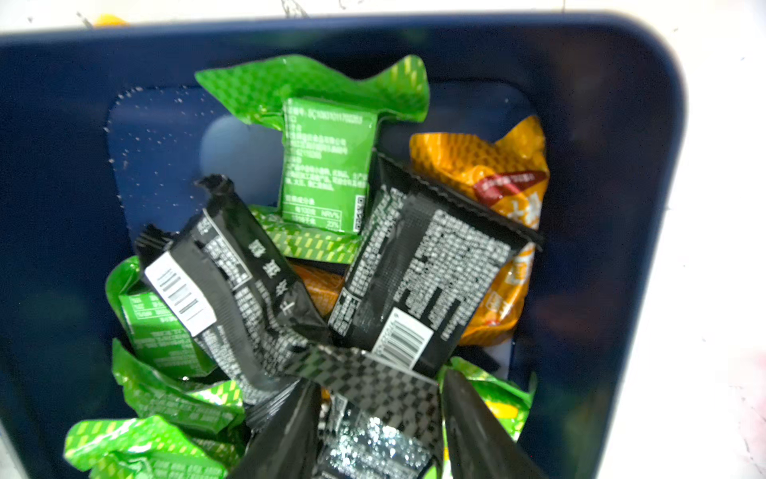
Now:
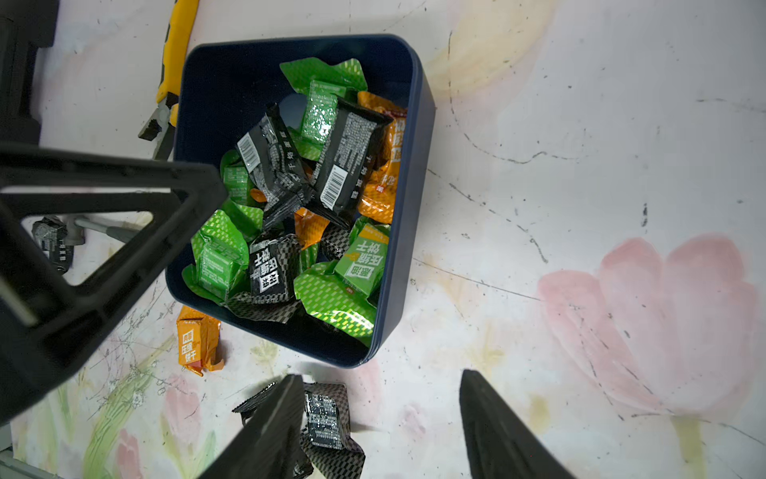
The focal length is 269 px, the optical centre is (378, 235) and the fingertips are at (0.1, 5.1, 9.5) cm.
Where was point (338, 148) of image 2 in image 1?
[402, 278]
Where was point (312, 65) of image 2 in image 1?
[288, 70]
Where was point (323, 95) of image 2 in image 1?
[323, 135]
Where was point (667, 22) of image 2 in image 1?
out of view
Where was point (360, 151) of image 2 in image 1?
[467, 300]
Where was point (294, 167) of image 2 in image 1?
[292, 305]
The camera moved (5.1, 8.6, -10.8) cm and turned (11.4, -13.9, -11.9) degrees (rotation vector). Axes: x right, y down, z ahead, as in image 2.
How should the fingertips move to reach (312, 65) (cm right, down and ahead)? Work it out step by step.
Match in image 1: (288, 70)
Lens distortion: small
Without the rotation = (288, 70) rotated by (-11.4, 13.9, 11.9) degrees = (387, 134)
Disparity in x = 387 − 312 = 75 px
Pixels from centre = 387 − 378 = 9 px
Depth = (focal length × move right − pixels from centre × move ahead) / disparity = (269 × 5.1 − 9 × (-10.8)) / 75 = (1371.9 − (-97.2)) / 75 = 1469.1 / 75 = 19.6 cm
Right of the camera ≈ -4.8 cm
Down from the camera ≈ -11.6 cm
From the fingertips = (right, down, depth) − fingertips = (-4.8, -11.6, 19.6) − (0.1, 5.1, 9.5) = (-4.9, -16.7, 10.1) cm
Between the fingers? no
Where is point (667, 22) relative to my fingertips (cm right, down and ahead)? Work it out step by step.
Match in image 1: out of view, so can't triangulate
Estimated depth ≈ 15.4 cm
Right of the camera ≈ 16.6 cm
Down from the camera ≈ -11.4 cm
From the fingertips = (right, down, depth) − fingertips = (16.6, -11.4, 15.4) − (0.1, 5.1, 9.5) = (16.5, -16.5, 5.9) cm
Between the fingers? no
